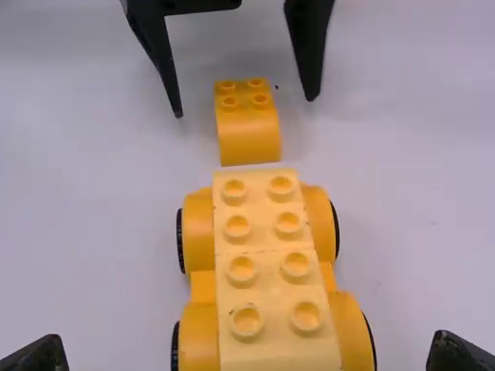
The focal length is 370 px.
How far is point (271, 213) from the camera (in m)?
0.13
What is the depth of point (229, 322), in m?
0.10
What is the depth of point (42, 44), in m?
0.29
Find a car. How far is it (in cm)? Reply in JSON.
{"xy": [273, 309], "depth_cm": 10.4}
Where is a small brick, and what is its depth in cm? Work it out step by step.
Pixel: (247, 123)
Edge pixels: (216, 124), (278, 118)
Apparent size = √((278 − 216)² + (124 − 118)²) = 62 px
Real size ≈ 3.1 cm
Distance from the camera = focal length × real size / apparent size = 370 × 3.1 / 62 = 18.5 cm
